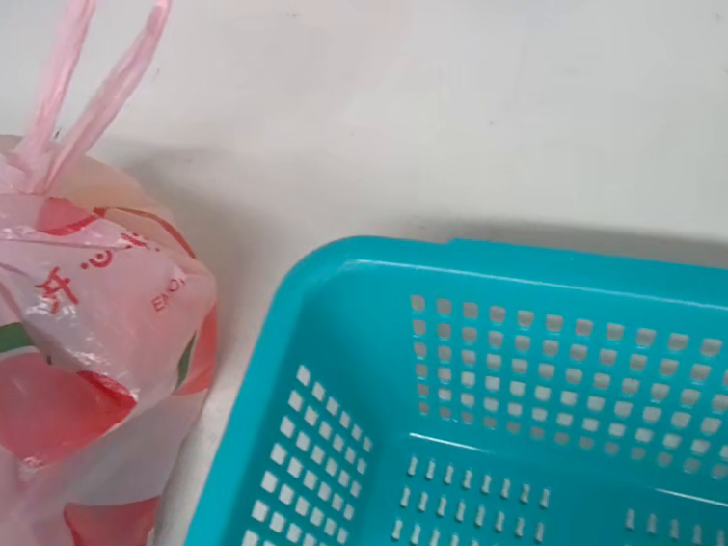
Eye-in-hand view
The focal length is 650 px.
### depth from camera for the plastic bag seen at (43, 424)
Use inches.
The distance from the camera to the plastic bag seen at (43, 424) is 9.2 in.

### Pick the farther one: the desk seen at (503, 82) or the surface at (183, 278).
In this photo, of the desk seen at (503, 82) and the surface at (183, 278), the more distant one is the desk seen at (503, 82).

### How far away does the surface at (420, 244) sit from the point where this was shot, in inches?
In this image, the depth of the surface at (420, 244) is roughly 10.2 in.

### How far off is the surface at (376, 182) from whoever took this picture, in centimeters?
The range from the camera to the surface at (376, 182) is 42.0 cm.

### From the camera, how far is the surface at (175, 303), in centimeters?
In camera coordinates, the surface at (175, 303) has a depth of 27.8 cm.

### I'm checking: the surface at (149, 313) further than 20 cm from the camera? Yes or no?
yes

